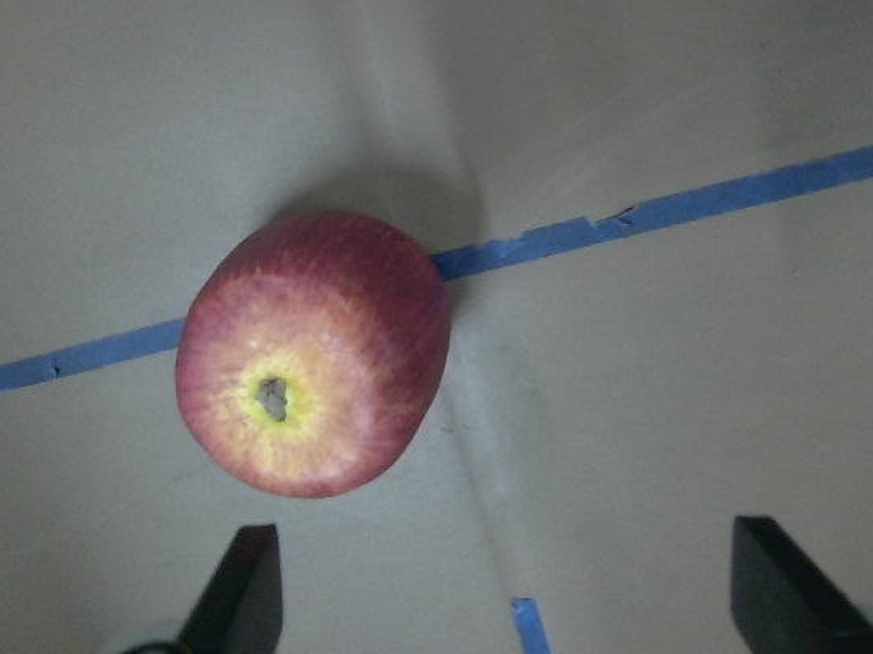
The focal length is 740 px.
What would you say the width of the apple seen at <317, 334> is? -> Probably around 0.070 m.
